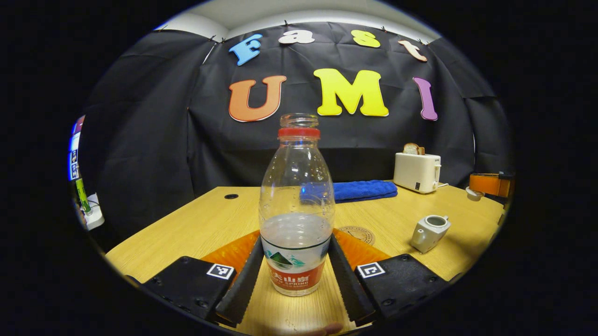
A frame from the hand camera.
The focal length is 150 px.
Prompt: What's the z-distance of pixel (276, 66) from the camera, in cm?
Response: 57.6 centimetres

Prompt: Tell me by how much pixel (197, 214) is farther from the camera than pixel (397, 220). In cm, please.
Response: 5.4 centimetres

Prompt: Tell me the distance between the camera and pixel (181, 176). In cm, please.
Response: 55.4 centimetres

Prompt: Please tell me the depth of pixel (181, 229) as seen from the camera. In cm, please.
Response: 23.4 centimetres

